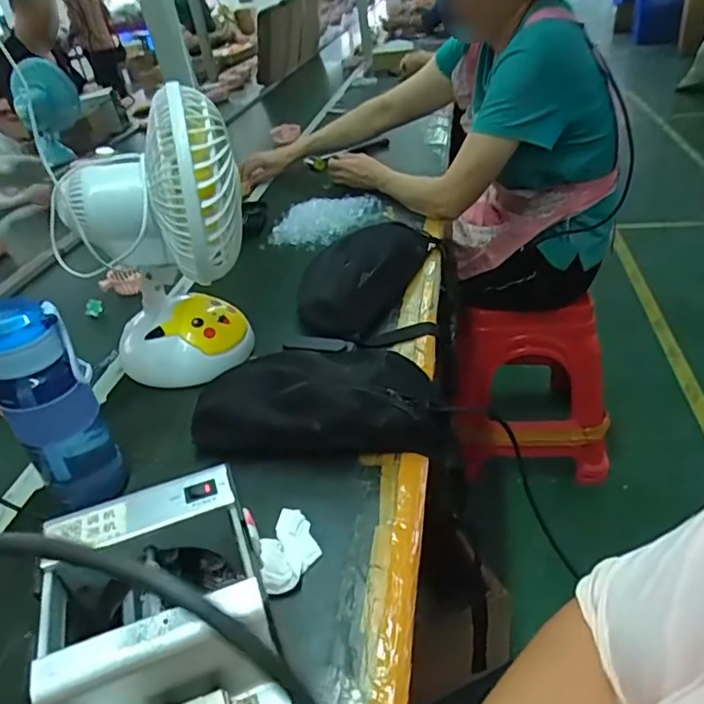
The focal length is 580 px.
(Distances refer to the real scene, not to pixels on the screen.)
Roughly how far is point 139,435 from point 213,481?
289mm

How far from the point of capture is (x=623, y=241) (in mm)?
2363

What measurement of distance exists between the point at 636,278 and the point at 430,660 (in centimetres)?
184.7

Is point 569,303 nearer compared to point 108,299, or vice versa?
point 108,299

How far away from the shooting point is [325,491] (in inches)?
22.23

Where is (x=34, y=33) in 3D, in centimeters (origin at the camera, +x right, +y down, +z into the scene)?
(-114.5, -115.0, 207.9)

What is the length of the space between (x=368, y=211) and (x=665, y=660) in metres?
0.892

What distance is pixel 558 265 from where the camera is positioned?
1135mm

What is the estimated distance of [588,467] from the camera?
4.453 ft

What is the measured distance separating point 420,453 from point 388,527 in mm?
96

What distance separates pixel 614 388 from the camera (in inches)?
64.28

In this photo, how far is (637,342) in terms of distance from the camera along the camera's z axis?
5.952 feet

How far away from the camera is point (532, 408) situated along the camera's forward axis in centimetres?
149.8

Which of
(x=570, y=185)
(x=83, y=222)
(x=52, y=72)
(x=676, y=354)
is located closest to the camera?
(x=83, y=222)

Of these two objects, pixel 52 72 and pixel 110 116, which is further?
pixel 110 116

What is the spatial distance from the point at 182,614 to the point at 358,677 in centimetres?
17.2

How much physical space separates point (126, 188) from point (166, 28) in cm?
41.5

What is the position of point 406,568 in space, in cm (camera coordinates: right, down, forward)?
(4.6, 18.3, 48.9)

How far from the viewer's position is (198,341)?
2.303ft

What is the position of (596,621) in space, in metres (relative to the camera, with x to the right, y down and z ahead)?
(0.147, 0.162, 0.347)

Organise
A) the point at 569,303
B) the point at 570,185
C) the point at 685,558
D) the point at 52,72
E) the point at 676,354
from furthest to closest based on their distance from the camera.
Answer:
the point at 676,354 → the point at 52,72 → the point at 569,303 → the point at 570,185 → the point at 685,558

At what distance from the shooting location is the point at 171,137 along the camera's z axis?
0.538m
